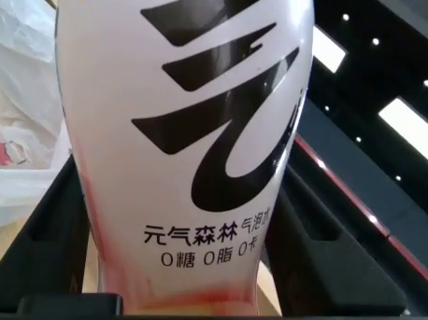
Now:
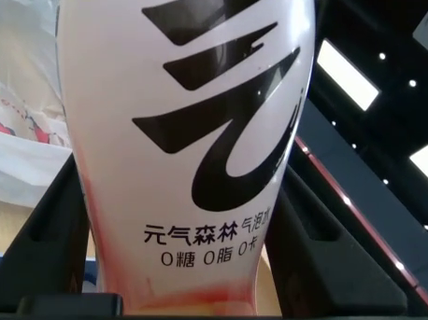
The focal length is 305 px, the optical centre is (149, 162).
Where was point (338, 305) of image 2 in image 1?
on the gripper
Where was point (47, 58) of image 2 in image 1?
out of view
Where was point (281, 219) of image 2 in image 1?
on the gripper
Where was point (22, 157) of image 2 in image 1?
out of view
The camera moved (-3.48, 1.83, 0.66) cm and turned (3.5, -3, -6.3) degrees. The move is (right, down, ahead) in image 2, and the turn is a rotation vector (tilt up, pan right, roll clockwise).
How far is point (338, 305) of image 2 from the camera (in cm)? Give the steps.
In image 1: it moves with the camera, so can't triangulate
Depth ≈ 6.3 cm
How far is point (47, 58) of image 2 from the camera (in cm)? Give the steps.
In image 1: out of view, so can't triangulate
Depth ≈ 44.6 cm
